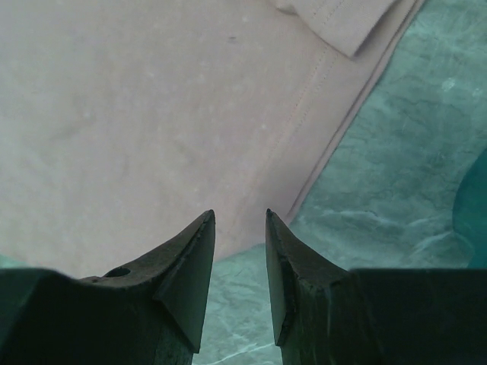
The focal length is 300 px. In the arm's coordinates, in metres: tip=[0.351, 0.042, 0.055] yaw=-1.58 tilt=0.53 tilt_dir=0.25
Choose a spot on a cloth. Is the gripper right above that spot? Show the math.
Cloth: at (151, 113)
Spot straight below the gripper: (252, 185)
Offset right in the picture ≈ -0.062 m
Offset up in the picture ≈ 0.044 m
Picture right, in the arm's axes = (cos(yaw), sin(yaw)) = (cos(-1.58), sin(-1.58)) = (-0.009, -1.000)
Picture up, in the arm's axes = (-sin(yaw), cos(yaw)) = (1.000, -0.009)
Move = offset right · picture right + offset up · picture up = -0.062 · (-0.009, -1.000) + 0.044 · (1.000, -0.009) = (0.045, 0.062) m
Target = tip + move = (0.351, 0.042) + (0.045, 0.062) = (0.396, 0.104) m
Distance to move = √(0.045² + 0.062²) = 0.077 m
Lined up (within 0.02 m)? 0.077 ≥ 0.02, so no
